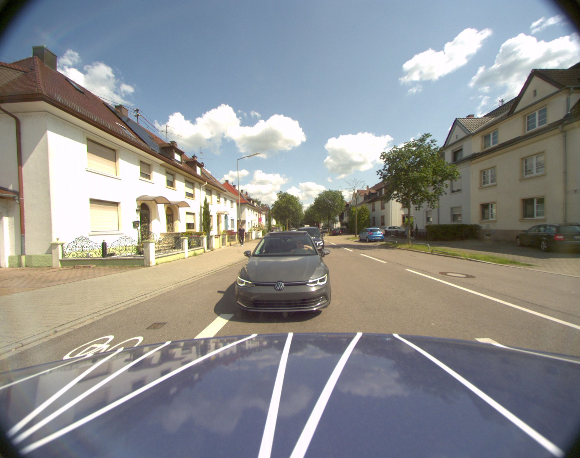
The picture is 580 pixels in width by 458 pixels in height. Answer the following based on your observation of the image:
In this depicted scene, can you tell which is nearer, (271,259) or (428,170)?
(271,259)

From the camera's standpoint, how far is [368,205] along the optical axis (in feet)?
151

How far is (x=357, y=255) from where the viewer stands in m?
11.9

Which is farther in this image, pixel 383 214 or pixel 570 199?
pixel 383 214

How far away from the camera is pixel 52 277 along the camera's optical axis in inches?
271

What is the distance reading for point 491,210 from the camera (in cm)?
1735

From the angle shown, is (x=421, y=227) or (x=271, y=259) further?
(x=421, y=227)

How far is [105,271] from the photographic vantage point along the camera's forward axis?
7770 millimetres

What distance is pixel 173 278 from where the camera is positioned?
687 cm

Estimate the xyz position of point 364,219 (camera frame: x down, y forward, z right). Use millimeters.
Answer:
(-2037, 36982, 13324)

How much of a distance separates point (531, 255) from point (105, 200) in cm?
2154

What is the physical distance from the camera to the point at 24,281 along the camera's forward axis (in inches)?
248

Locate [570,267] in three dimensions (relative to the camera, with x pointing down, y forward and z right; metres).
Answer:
(1.37, 7.67, 10.52)

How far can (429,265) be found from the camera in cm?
853

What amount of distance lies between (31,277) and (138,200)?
6.40 meters

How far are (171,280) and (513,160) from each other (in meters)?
23.5

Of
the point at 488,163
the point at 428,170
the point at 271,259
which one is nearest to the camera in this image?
the point at 271,259

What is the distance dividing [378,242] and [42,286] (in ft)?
71.6

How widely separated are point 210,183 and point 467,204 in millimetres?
25479

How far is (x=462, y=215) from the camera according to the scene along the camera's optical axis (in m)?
20.2

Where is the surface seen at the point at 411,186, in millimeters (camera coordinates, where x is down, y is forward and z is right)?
(-3489, 15751, 9317)

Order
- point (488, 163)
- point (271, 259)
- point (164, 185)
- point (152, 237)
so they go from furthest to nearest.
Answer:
point (488, 163), point (164, 185), point (152, 237), point (271, 259)

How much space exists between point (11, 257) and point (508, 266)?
65.6 ft
